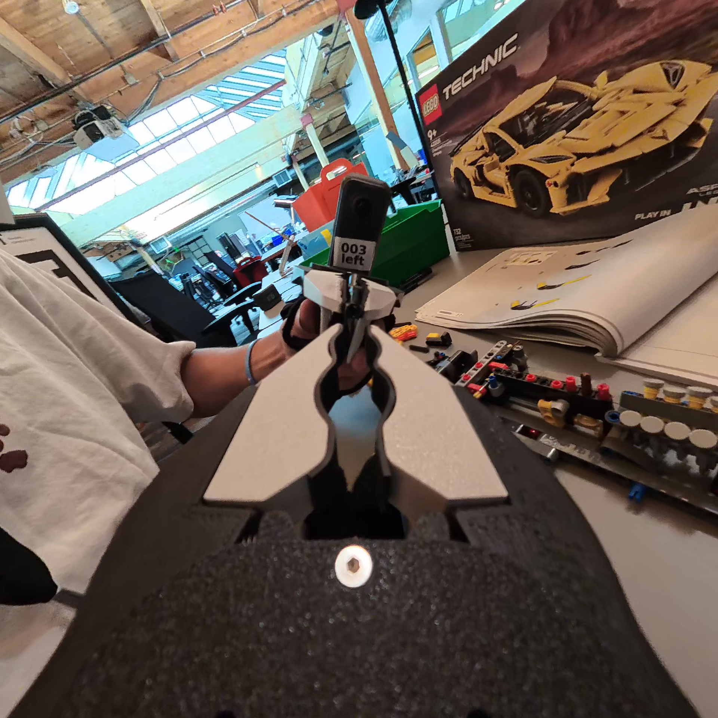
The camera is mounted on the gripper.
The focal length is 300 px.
Could you check which is nearer to the camera, point (52, 277) or point (447, 564)? Point (447, 564).
Estimate how far from the lens point (68, 667) is. I need it in m. Approx. 0.043 m.
Next, the distance between point (534, 3) and point (109, 379). I need it in m. Approx. 0.601 m.
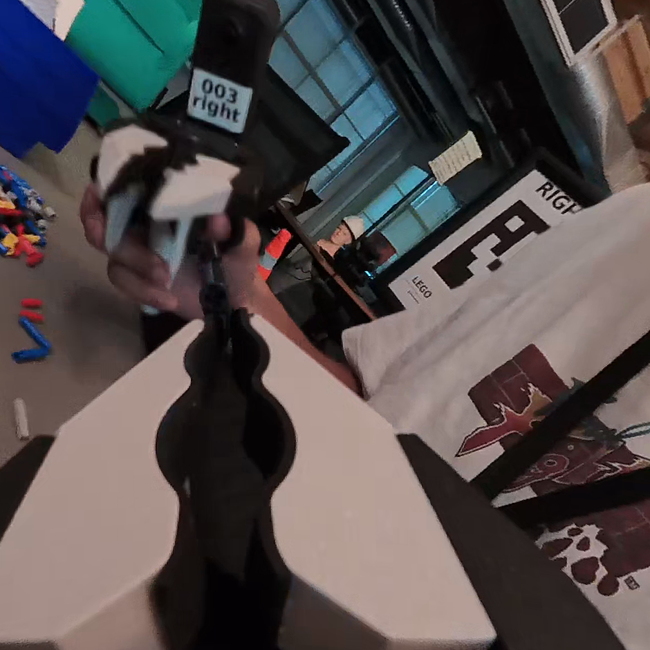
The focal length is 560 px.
Could you check which is nearer to the camera, point (190, 500) or point (459, 359)? Point (190, 500).
Estimate how far from the lens point (127, 254) is. I need it in m. Approx. 0.336 m.
Next, the distance between point (645, 595) and point (459, 359). I need it in m. Approx. 0.207 m.
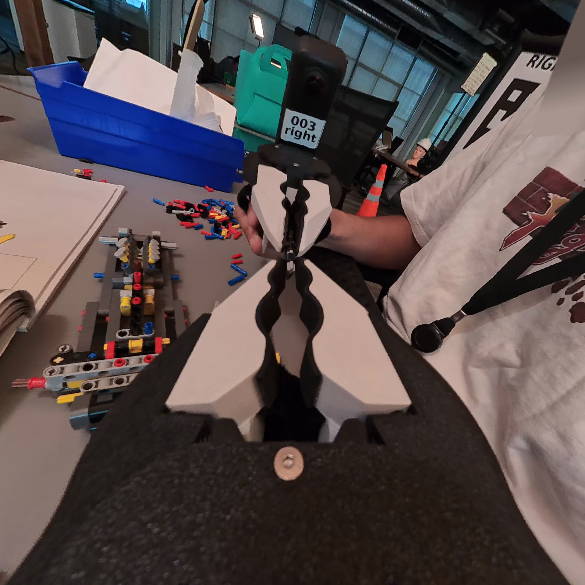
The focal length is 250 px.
Could you check which is nearer to the camera, point (221, 7) or point (428, 398)? Point (428, 398).
Estimate how far from the lens point (257, 232) is. I need it in m. Approx. 0.209 m.
Next, the distance between point (30, 430) and point (63, 157). I need it in m. Approx. 0.430 m.
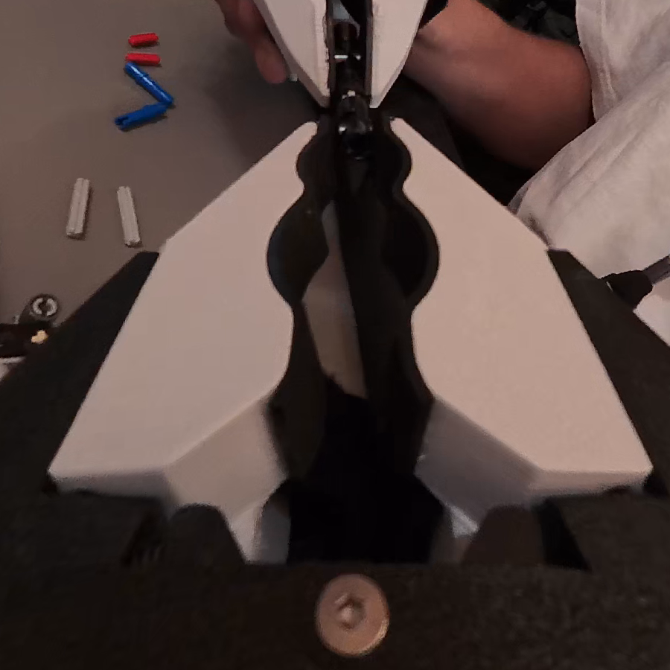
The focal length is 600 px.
Could you check which is nearer to the camera, point (455, 257) or point (292, 147)? Point (455, 257).
Estimate how far from the lens point (52, 68) is. I need it in m. Approx. 0.217 m.
Next, the distance between point (352, 147) and point (375, 358). I need it in m. Approx. 0.109 m.
